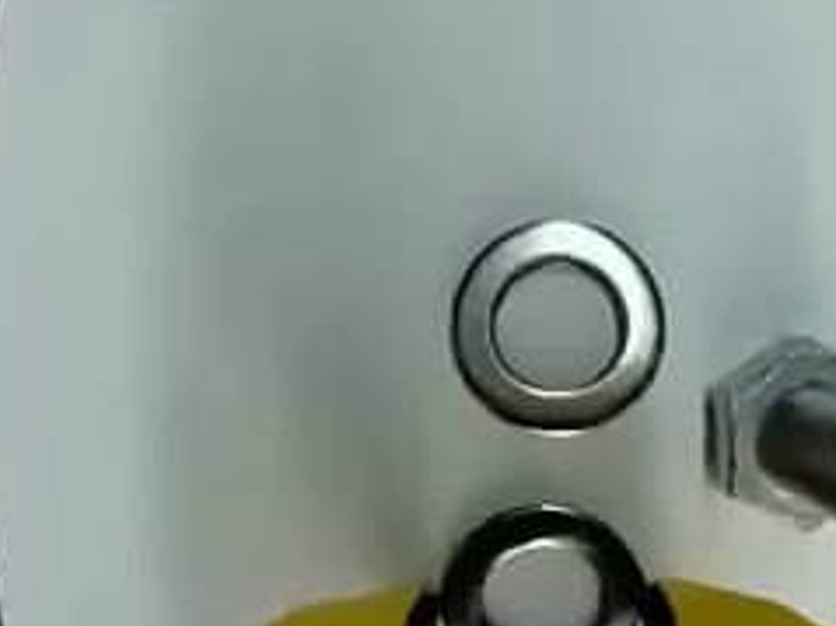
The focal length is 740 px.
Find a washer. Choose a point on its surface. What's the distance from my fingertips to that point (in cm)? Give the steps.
Where the fingertips would meet: pixel (561, 569), depth ≈ 12.8 cm
Washer: pixel (540, 407), depth ≈ 12.7 cm
Ahead = object depth − fingertip depth = 12.7 − 12.8 = -0.1 cm
Right of the fingertips ≈ -0.4 cm
Down from the fingertips ≈ -3.1 cm
Straight-line distance = √(ahead² + right² + down²) = √((-0.1)² + (-0.4)² + (-3.1)²) = 3.1 cm
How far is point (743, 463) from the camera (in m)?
0.115
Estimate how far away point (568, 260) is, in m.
0.130
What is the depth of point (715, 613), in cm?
9.6
